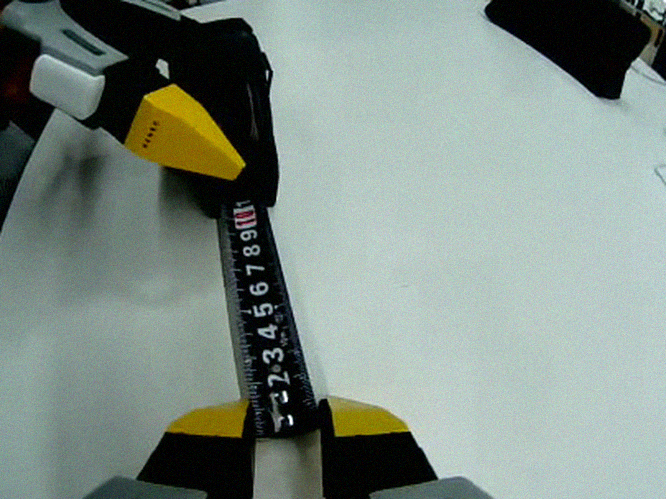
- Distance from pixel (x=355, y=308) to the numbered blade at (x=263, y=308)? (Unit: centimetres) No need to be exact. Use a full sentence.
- The segment joining the numbered blade at (x=263, y=308) and pixel (x=355, y=308) has a length of 4 centimetres.
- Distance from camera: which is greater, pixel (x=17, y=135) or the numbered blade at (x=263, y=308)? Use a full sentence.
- Looking at pixel (x=17, y=135) and the numbered blade at (x=263, y=308), the one further back is pixel (x=17, y=135).
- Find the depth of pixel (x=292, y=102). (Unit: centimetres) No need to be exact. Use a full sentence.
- The distance from the camera to pixel (x=292, y=102) is 24 centimetres.
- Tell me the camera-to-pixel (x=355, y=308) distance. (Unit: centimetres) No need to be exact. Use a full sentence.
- Pixel (x=355, y=308) has a depth from the camera of 15 centimetres.
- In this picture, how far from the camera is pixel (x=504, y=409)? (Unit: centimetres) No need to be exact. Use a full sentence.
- From where the picture was taken, pixel (x=504, y=409) is about 13 centimetres away.
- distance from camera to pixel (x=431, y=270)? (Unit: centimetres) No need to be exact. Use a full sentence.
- The depth of pixel (x=431, y=270) is 16 centimetres.
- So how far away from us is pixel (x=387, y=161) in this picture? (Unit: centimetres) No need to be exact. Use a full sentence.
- From where the picture was taken, pixel (x=387, y=161) is about 20 centimetres away.
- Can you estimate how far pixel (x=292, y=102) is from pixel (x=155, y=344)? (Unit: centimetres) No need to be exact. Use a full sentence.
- The distance from pixel (x=155, y=344) to pixel (x=292, y=102) is 19 centimetres.
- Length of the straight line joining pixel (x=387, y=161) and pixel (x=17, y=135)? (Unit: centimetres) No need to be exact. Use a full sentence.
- Pixel (x=17, y=135) lies at a distance from pixel (x=387, y=161) of about 31 centimetres.
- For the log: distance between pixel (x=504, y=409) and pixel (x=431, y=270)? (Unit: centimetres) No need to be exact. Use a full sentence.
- The vector from pixel (x=504, y=409) to pixel (x=431, y=270) has a length of 8 centimetres.
